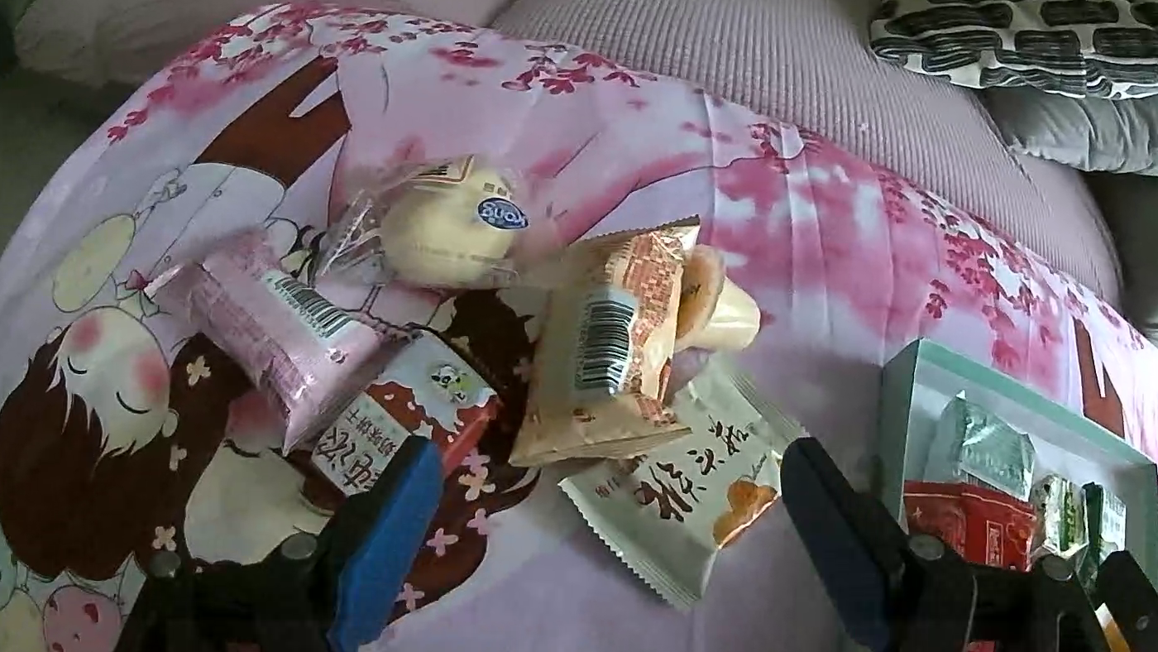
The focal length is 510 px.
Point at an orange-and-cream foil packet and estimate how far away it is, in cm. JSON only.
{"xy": [608, 335], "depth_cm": 16.4}
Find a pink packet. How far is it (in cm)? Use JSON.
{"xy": [300, 347], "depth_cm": 15.5}
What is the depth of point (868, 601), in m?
0.066
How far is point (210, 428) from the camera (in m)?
0.161
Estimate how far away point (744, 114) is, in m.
0.319
